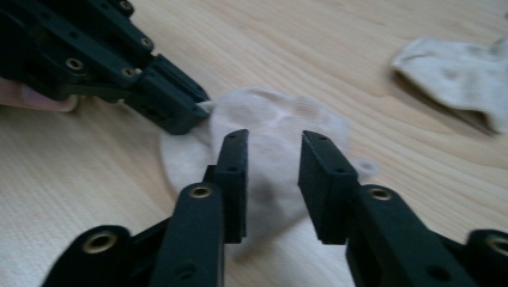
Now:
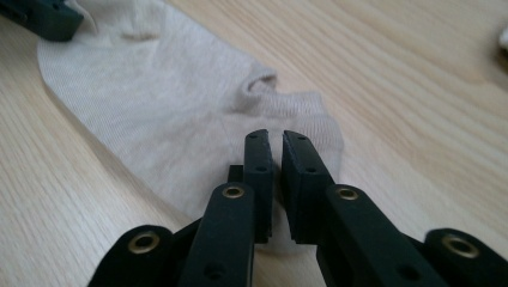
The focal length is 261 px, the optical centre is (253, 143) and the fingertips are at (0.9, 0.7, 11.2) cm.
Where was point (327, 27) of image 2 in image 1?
[267, 59]
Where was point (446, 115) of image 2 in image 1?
[359, 120]
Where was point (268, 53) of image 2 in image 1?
[221, 81]
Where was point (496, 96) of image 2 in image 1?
[395, 105]
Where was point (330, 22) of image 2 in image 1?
[269, 56]
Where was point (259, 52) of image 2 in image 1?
[213, 80]
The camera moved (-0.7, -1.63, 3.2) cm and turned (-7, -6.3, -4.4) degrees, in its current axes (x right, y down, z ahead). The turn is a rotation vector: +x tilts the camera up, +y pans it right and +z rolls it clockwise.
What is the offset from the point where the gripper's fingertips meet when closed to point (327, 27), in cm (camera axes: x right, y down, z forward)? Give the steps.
In image 1: (267, 59)
Lens distortion: small
Corrected for the turn = (267, 59) rotated by (7, 6.3, 4.4) degrees = (306, 23)
Shift in x = 306 - 327 = -21 px
Pixels from centre = 306 - 253 = 53 px
Depth = (focal length * move right - pixels from centre * move ahead) / shift = (261 * (-0.7) - 53 * 3.2) / (-21) = (-182.7 - 169.6) / (-21) = -352.3 / (-21) = 16.8 cm
Right of the camera = (x - centre x) * depth / focal length = (327 - 253) * 16.8 / 261 = 4.8 cm
Down from the camera = (y - centre y) * depth / focal length = (27 - 143) * 16.8 / 261 = -7.5 cm
From the fingertips = (right, down, depth) - fingertips = (4.8, -7.5, 16.8) - (0.9, 0.7, 11.2) = (3.9, -8.2, 5.6) cm
Would closing now pinch that exact spot? no
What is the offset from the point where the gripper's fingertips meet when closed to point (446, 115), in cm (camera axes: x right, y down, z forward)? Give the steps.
In image 1: (359, 120)
Lens distortion: small
Corrected for the turn = (359, 120) rotated by (7, 6.3, 4.4) degrees = (399, 95)
Shift in x = 399 - 446 = -47 px
Pixels from centre = 399 - 253 = 146 px
Depth = (focal length * move right - pixels from centre * move ahead) / shift = (261 * (-0.7) - 146 * 3.2) / (-47) = (-182.7 - 467.2) / (-47) = -649.9 / (-47) = 13.8 cm
Right of the camera = (x - centre x) * depth / focal length = (446 - 253) * 13.8 / 261 = 10.2 cm
Down from the camera = (y - centre y) * depth / focal length = (115 - 143) * 13.8 / 261 = -1.5 cm
From the fingertips = (right, down, depth) - fingertips = (10.2, -1.5, 13.8) - (0.9, 0.7, 11.2) = (9.3, -2.2, 2.6) cm
Would closing now pinch that exact spot? no
